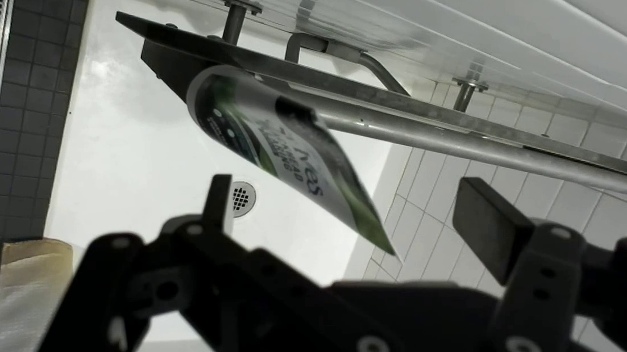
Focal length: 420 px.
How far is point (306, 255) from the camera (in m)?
1.44
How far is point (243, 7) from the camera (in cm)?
65.0
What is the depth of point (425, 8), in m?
0.26
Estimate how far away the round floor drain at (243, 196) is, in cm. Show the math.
Actual span ≈ 10.9 cm
Endpoints: (243, 181), (243, 215)
Span in the image = 215 − 181 = 34 px
Distance = focal length × actual span ÷ span in the image = 420 × 10.9 ÷ 34 = 134.6 cm
